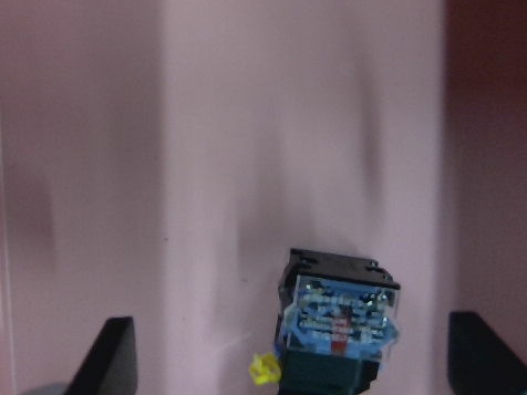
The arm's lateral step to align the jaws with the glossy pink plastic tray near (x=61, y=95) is 7.8cm to the left.
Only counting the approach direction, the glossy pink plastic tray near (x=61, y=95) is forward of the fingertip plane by 2.5cm.
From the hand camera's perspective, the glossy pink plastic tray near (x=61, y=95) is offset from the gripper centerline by 7.1cm up.
